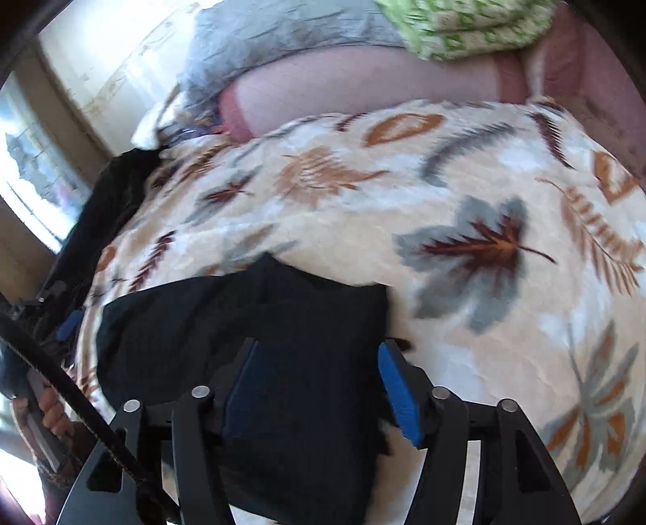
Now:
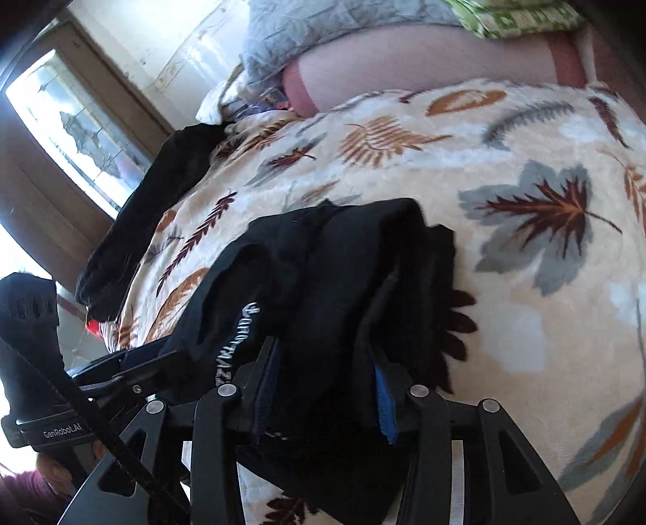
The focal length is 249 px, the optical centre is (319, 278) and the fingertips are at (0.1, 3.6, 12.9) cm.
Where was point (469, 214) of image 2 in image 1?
[404, 260]
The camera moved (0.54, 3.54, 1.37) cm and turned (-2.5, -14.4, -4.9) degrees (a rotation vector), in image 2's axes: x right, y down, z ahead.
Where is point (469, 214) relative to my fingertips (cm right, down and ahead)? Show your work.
In image 1: (404, 260)
Lens distortion: too large to triangulate
Depth ≈ 16.6 cm
Right of the camera ≈ 11.9 cm
Down from the camera ≈ -5.0 cm
From the fingertips = (right, down, depth) − fingertips = (11.9, -5.0, 16.6) − (0.1, 3.6, 12.9) = (11.8, -8.6, 3.7) cm
Between the fingers? no
